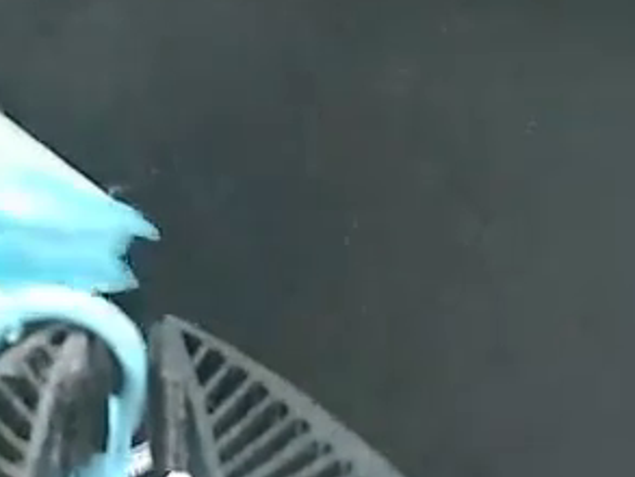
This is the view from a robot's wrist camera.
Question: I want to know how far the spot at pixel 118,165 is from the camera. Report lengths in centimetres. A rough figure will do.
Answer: around 33 cm

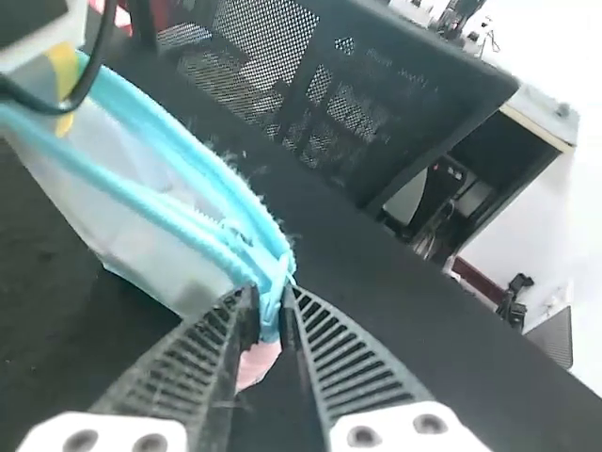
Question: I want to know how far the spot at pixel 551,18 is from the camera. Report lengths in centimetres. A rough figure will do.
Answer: around 132 cm

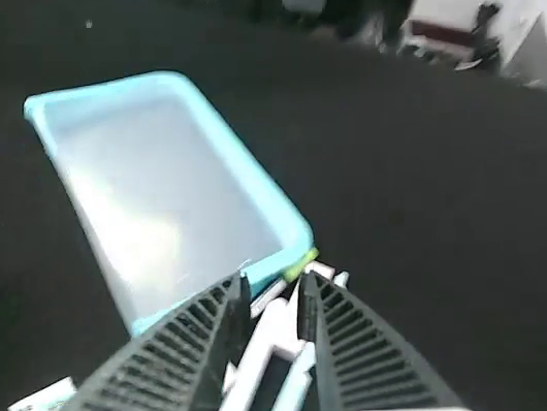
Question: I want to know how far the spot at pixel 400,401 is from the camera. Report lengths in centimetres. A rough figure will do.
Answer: around 8 cm

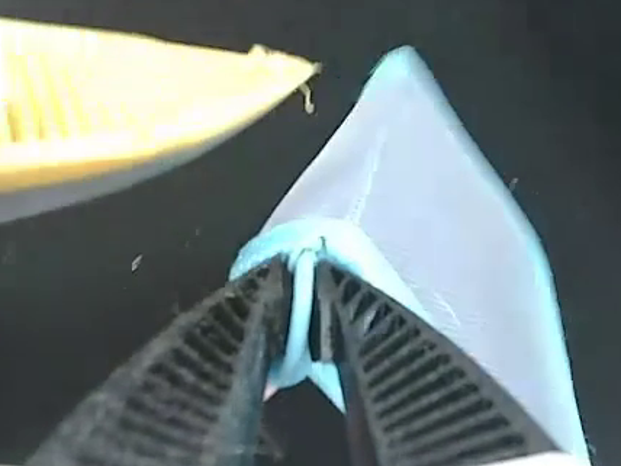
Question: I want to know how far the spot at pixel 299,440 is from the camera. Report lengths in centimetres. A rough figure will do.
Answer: around 29 cm

